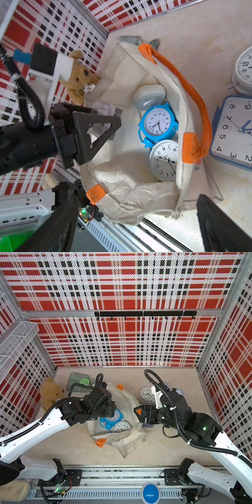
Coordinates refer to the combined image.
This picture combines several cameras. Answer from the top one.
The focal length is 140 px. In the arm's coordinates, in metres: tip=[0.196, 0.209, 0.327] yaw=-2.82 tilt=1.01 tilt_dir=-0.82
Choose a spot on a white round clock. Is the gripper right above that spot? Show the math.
White round clock: at (165, 159)
Going straight down, the gripper lands at: (182, 201)
Gap right in the picture ≈ -0.086 m
Gap up in the picture ≈ 0.084 m
Picture right, in the arm's axes = (cos(yaw), sin(yaw)) = (cos(-2.82), sin(-2.82)) = (-0.949, -0.316)
Picture up, in the arm's axes = (-sin(yaw), cos(yaw)) = (0.316, -0.949)
Move = gap right × picture right + gap up × picture up = -0.086 × (-0.949, -0.316) + 0.084 × (0.316, -0.949) = (0.108, -0.053) m
New position = tip + move = (0.196, 0.209) + (0.108, -0.053) = (0.304, 0.156) m
Length of the move = √(0.108² + (-0.053)²) = 0.120 m
Lined up (within 0.02 m)? 0.120 ≥ 0.02, so no
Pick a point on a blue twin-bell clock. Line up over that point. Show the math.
Blue twin-bell clock: at (158, 124)
Going straight down, the gripper lands at: (182, 201)
Gap right in the picture ≈ -0.101 m
Gap up in the picture ≈ 0.187 m
Picture right, in the arm's axes = (cos(yaw), sin(yaw)) = (cos(-2.82), sin(-2.82)) = (-0.949, -0.316)
Picture up, in the arm's axes = (-sin(yaw), cos(yaw)) = (0.316, -0.949)
Move = gap right × picture right + gap up × picture up = -0.101 × (-0.949, -0.316) + 0.187 × (0.316, -0.949) = (0.155, -0.146) m
New position = tip + move = (0.196, 0.209) + (0.155, -0.146) = (0.351, 0.063) m
Length of the move = √(0.155² + (-0.146)²) = 0.213 m
Lined up to begin with (within 0.02 m)? 0.213 ≥ 0.02, so no
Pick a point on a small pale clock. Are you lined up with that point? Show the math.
Small pale clock: at (149, 97)
Going straight down, the gripper lands at: (182, 201)
Gap right in the picture ≈ -0.102 m
Gap up in the picture ≈ 0.249 m
Picture right, in the arm's axes = (cos(yaw), sin(yaw)) = (cos(-2.82), sin(-2.82)) = (-0.949, -0.316)
Picture up, in the arm's axes = (-sin(yaw), cos(yaw)) = (0.316, -0.949)
Move = gap right × picture right + gap up × picture up = -0.102 × (-0.949, -0.316) + 0.249 × (0.316, -0.949) = (0.175, -0.204) m
New position = tip + move = (0.196, 0.209) + (0.175, -0.204) = (0.371, 0.005) m
Length of the move = √(0.175² + (-0.204)²) = 0.269 m
Lined up (within 0.02 m)? 0.269 ≥ 0.02, so no
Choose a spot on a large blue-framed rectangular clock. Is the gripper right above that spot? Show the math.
Large blue-framed rectangular clock: at (242, 132)
Going straight down, the gripper lands at: (182, 201)
Gap right in the picture ≈ 0.094 m
Gap up in the picture ≈ 0.124 m
Picture right, in the arm's axes = (cos(yaw), sin(yaw)) = (cos(-2.82), sin(-2.82)) = (-0.949, -0.316)
Picture up, in the arm's axes = (-sin(yaw), cos(yaw)) = (0.316, -0.949)
Move = gap right × picture right + gap up × picture up = 0.094 × (-0.949, -0.316) + 0.124 × (0.316, -0.949) = (-0.050, -0.147) m
New position = tip + move = (0.196, 0.209) + (-0.050, -0.147) = (0.146, 0.062) m
Length of the move = √((-0.050)² + (-0.147)²) = 0.155 m
Lined up (within 0.02 m)? 0.155 ≥ 0.02, so no
